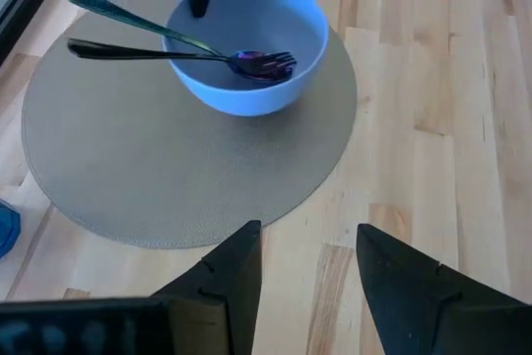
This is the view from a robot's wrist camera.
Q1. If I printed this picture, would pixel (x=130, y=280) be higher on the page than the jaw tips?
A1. no

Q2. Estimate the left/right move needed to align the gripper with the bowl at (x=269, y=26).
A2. left: 2.7 cm

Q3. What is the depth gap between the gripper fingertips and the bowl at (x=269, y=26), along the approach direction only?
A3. 27.3 cm

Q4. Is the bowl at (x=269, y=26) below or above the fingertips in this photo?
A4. above

